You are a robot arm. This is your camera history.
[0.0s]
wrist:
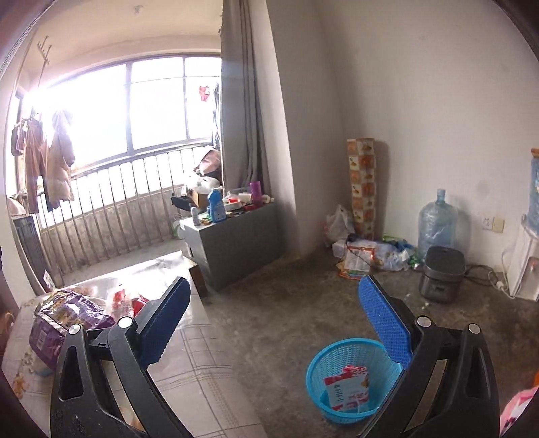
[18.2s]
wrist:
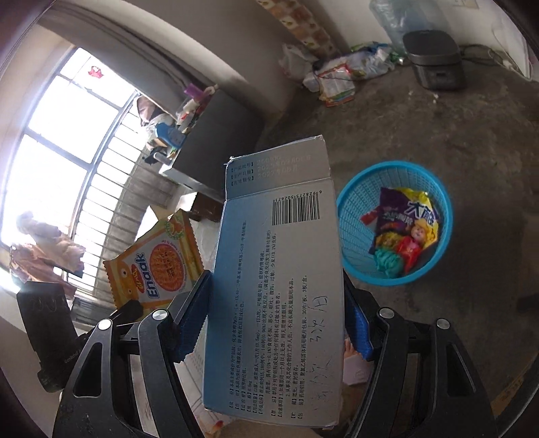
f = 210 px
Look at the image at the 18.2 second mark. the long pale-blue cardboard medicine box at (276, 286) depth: 0.1m
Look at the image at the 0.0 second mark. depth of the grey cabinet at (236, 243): 1.2m
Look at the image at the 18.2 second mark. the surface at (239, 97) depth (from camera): 1.2m
